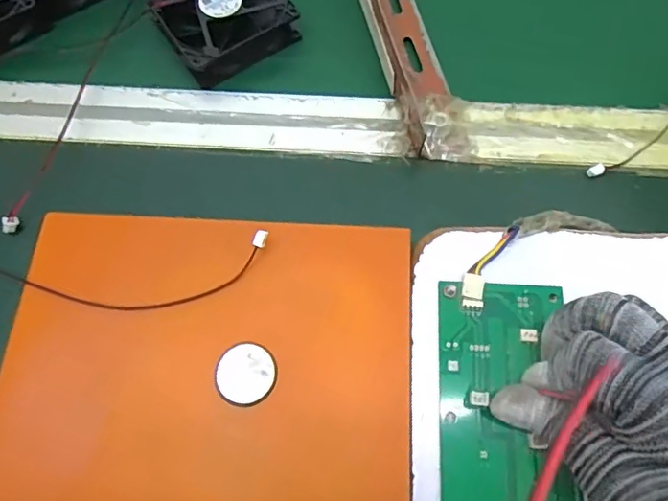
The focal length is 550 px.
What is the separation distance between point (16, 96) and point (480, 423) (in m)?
0.343

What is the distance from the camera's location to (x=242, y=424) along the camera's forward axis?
0.892 feet

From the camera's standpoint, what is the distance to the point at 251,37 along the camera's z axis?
1.135 feet

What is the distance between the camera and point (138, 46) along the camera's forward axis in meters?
0.389

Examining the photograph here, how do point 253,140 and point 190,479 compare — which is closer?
point 190,479

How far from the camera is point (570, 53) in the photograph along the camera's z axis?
529 millimetres

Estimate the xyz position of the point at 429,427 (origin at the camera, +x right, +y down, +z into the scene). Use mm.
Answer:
(47, 85, 275)

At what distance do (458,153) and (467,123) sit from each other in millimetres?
21

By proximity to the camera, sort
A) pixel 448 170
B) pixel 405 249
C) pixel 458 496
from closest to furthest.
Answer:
pixel 458 496 < pixel 405 249 < pixel 448 170

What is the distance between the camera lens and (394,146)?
0.342 metres

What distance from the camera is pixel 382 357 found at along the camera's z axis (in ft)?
0.929

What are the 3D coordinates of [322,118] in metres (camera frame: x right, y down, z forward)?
(-0.007, -0.086, 0.351)

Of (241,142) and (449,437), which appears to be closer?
(449,437)

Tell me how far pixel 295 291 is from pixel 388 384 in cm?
6.6

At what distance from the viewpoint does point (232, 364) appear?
278 mm

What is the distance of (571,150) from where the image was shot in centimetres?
33.8

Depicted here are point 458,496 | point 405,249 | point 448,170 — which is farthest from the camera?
point 448,170

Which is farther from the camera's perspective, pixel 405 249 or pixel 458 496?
pixel 405 249

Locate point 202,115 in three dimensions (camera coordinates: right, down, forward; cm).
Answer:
(-8.5, -8.9, 35.5)

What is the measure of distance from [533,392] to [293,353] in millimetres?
114

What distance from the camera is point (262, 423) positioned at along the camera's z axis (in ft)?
0.895

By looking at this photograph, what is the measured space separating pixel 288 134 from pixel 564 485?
0.796ft

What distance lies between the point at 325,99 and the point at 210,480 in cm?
22.8
